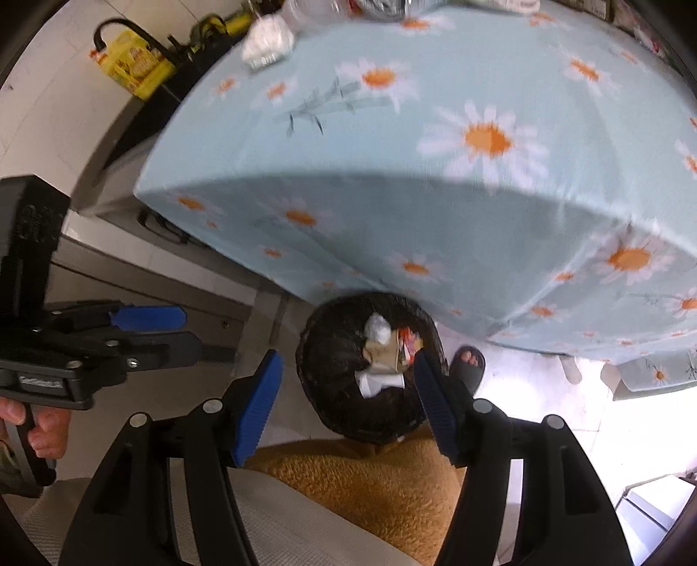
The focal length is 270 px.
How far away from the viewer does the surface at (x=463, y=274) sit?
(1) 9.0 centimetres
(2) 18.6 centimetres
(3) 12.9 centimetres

(2)

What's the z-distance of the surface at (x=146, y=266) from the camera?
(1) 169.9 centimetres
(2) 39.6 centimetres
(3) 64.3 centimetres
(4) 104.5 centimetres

(3)

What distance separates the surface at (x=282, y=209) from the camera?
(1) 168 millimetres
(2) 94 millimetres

(1)

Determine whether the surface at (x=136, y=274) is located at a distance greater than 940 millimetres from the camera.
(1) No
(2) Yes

(1)

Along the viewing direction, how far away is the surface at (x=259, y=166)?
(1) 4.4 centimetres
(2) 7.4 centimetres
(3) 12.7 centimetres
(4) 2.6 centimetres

(3)

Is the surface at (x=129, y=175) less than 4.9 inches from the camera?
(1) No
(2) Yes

(1)

